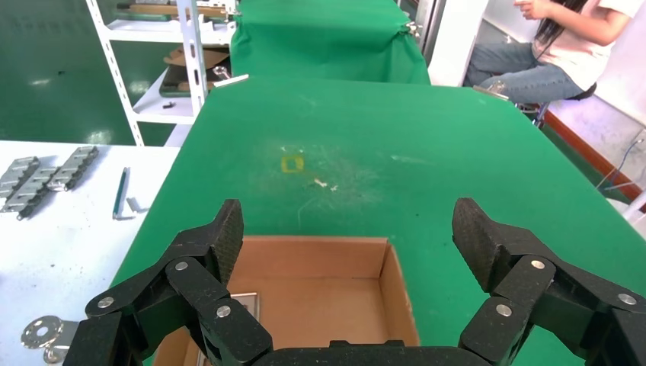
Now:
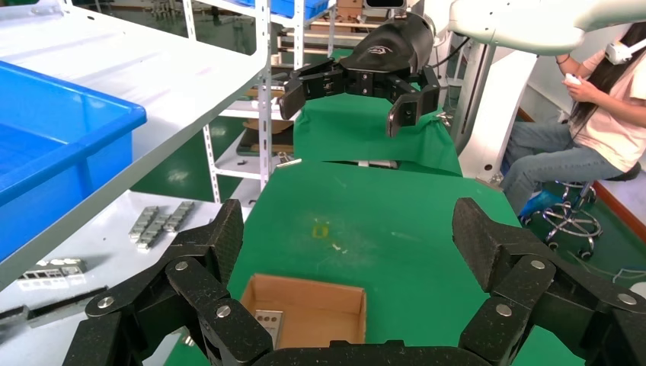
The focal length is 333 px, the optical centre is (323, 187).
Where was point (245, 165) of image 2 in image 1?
[174, 108]
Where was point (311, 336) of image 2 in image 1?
[311, 327]
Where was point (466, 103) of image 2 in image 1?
[425, 22]
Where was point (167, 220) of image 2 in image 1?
[53, 175]
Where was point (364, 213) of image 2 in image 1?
[349, 134]
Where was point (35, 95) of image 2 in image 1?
out of view
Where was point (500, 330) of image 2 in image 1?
on the gripper
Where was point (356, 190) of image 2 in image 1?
[330, 107]
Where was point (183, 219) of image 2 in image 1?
[82, 172]
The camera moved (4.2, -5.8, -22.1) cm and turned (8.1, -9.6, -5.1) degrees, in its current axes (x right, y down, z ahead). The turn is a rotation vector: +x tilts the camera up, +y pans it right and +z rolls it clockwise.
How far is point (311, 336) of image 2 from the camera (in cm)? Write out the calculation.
In image 1: (311, 327)
Lens distortion: small
With the camera's turn undone = (311, 327) rotated by (-8.1, 9.6, 5.1) degrees = (353, 388)
Disparity in y = 388 − 336 = 52 px
Pixels from centre = 388 − 187 = 201 px
Depth = (focal length × move down − pixels from centre × move ahead) / disparity = (333 × (-5.8) − 201 × (-22.1)) / 52 = (-1931.4 − (-4442.1)) / 52 = 2510.7 / 52 = 48.3 cm
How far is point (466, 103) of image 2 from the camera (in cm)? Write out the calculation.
In image 1: (425, 22)
Lens distortion: small
With the camera's turn undone = (425, 22) rotated by (-8.1, 9.6, 5.1) degrees = (495, 80)
Disparity in x = 495 − 466 = 29 px
Pixels from centre = 495 − 323 = 172 px
Depth = (focal length × move right − pixels from centre × move ahead) / disparity = (333 × 4.2 − 172 × (-22.1)) / 29 = (1398.6 − (-3801.2)) / 29 = 5199.8 / 29 = 179.3 cm
